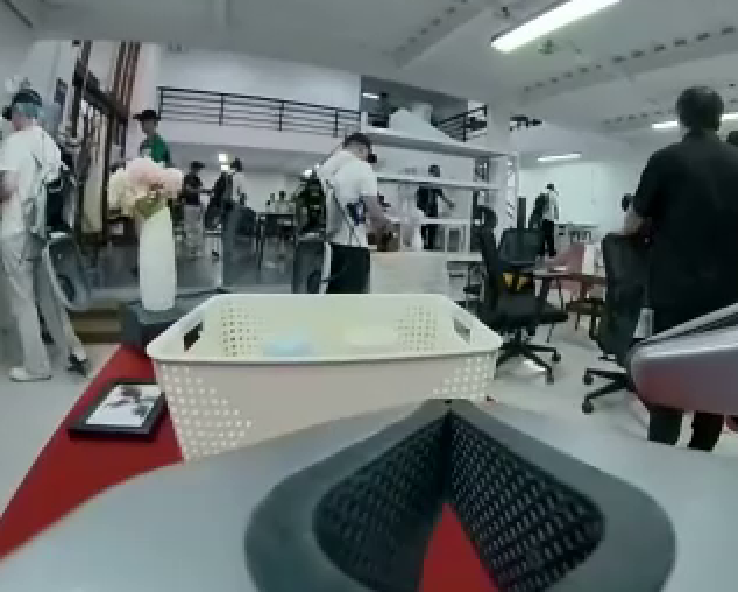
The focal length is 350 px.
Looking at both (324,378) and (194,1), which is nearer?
(324,378)

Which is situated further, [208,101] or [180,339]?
[208,101]

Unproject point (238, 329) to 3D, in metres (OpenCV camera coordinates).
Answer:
(-0.200, 0.054, 0.550)

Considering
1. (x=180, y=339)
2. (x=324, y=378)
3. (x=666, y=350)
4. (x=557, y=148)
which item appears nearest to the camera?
(x=666, y=350)

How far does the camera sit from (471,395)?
0.355 metres

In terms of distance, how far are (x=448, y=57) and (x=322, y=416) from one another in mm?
3920

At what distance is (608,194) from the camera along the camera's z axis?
4.295 metres

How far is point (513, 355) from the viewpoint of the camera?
2.450 m

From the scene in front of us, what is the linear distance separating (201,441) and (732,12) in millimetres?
3815

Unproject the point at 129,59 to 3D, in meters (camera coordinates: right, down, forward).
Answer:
(-4.316, -3.741, 4.795)

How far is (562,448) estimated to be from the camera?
7.1 centimetres

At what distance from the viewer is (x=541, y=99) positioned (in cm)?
353.2

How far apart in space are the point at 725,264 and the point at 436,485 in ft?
4.481

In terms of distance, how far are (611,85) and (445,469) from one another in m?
4.751

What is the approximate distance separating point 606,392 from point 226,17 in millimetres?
4187

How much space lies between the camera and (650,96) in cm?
308.1

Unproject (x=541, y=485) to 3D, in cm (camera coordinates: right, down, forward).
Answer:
(3.4, 4.1, 6.6)

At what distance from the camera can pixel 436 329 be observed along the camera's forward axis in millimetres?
563

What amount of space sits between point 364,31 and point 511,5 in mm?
1477

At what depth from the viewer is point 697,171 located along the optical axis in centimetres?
79.6

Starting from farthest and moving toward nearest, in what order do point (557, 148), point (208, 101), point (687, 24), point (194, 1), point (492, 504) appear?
point (208, 101) → point (557, 148) → point (194, 1) → point (687, 24) → point (492, 504)

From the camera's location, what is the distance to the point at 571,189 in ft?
14.709

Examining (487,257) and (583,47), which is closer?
(487,257)
